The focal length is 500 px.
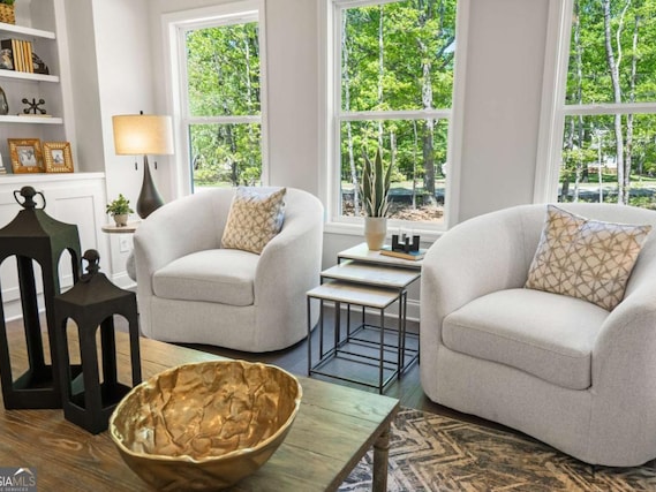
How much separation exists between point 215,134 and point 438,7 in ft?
6.33

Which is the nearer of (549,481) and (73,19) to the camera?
(549,481)

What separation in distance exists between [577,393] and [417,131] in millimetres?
1974

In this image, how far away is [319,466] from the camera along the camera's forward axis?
107 centimetres

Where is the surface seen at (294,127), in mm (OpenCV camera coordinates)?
(-233, -829, 3490)

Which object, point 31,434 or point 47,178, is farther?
point 47,178

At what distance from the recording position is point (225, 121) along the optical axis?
391 cm

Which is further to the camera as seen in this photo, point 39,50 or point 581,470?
point 39,50

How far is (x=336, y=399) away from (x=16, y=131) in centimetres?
346

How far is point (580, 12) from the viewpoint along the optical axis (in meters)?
2.65

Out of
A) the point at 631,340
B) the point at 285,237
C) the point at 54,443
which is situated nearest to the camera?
the point at 54,443

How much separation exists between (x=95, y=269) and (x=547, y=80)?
2480 millimetres

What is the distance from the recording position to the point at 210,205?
328cm

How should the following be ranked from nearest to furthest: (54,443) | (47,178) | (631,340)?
(54,443) < (631,340) < (47,178)

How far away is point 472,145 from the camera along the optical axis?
2.95m

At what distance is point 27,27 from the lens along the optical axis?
145 inches

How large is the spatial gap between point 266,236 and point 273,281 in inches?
17.3

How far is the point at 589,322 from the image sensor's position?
1.87m

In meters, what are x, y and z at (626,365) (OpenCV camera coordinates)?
(0.97, 0.39, 1.62)

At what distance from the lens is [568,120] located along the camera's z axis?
2778 millimetres

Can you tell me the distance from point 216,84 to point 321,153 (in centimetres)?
118

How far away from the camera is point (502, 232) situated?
7.91 ft

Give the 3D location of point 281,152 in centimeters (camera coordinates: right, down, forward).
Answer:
(-33, -67, 357)
